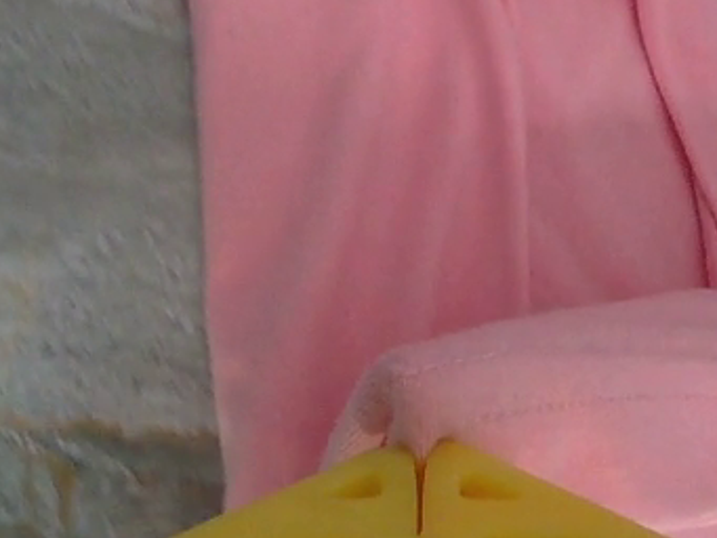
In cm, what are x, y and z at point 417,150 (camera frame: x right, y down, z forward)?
(1.7, -3.4, 23.1)

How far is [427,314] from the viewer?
0.225m

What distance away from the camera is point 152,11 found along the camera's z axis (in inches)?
8.44

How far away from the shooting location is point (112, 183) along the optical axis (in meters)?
0.208

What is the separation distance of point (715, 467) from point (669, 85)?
16.1 centimetres

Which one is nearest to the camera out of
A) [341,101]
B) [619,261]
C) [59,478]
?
[59,478]

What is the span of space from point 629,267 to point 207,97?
5.27 inches

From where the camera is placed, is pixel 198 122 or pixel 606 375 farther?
pixel 198 122

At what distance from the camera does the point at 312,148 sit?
0.223 m

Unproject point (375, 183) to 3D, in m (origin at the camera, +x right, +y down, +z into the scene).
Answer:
(0.005, -0.024, 0.227)

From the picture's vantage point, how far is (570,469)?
0.388ft

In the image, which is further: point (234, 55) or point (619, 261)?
point (619, 261)

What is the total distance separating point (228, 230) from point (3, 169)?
0.055m

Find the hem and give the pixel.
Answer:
(606,406)

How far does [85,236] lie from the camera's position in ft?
0.674

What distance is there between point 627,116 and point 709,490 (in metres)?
0.157

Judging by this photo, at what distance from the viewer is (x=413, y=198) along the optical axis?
0.229 meters

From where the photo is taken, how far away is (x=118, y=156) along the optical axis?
20.9 cm
